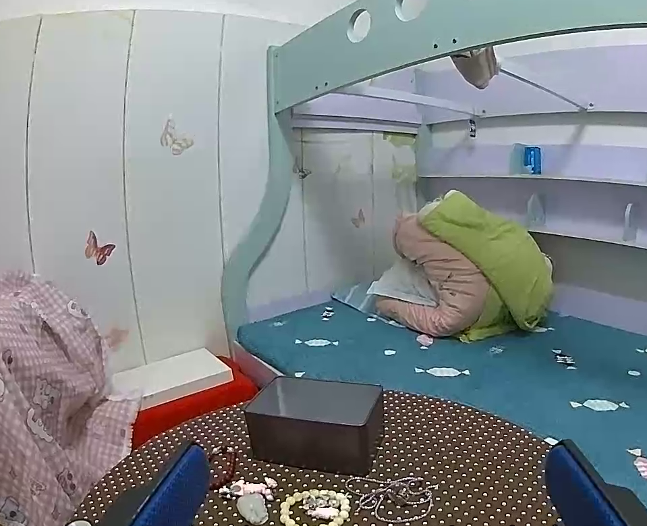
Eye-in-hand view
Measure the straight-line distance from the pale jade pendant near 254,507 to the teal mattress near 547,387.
1.01m
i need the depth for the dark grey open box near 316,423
0.41m
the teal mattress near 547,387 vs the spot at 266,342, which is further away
The spot at 266,342
